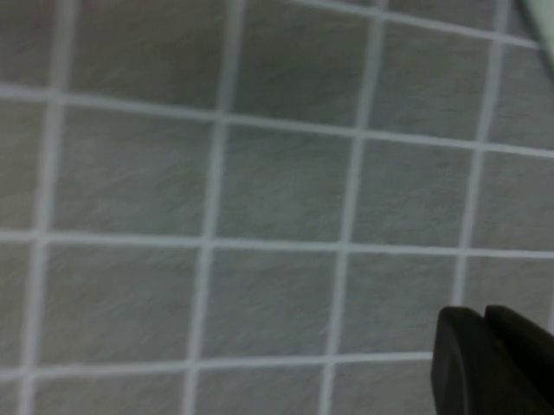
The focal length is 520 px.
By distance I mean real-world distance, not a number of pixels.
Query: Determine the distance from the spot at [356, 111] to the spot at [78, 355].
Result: about 12.6cm
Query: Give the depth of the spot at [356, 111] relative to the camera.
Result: about 19.1cm
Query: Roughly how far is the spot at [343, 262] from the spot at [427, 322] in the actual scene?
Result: about 4.4cm
